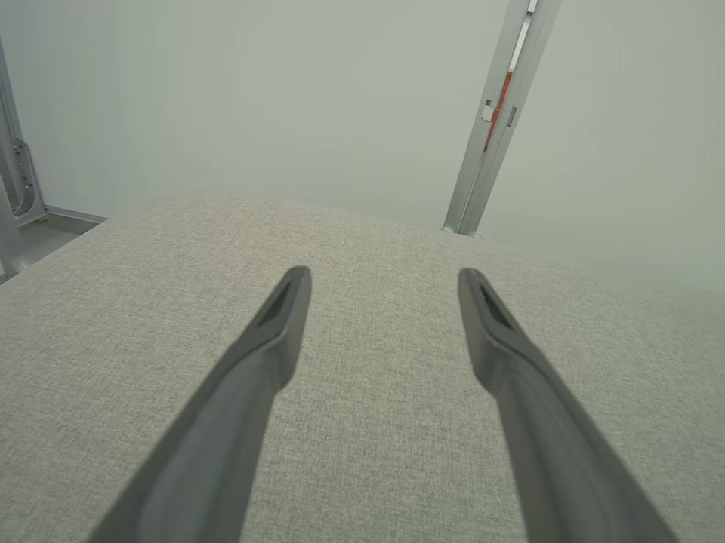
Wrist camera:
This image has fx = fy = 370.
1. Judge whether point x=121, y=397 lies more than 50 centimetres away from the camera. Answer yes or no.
No
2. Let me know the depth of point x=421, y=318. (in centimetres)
30.1 centimetres
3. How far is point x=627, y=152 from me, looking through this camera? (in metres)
0.655 metres
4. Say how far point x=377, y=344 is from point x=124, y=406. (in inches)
6.3 inches
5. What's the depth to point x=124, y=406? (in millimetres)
209 millimetres
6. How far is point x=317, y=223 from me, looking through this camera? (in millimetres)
424 millimetres
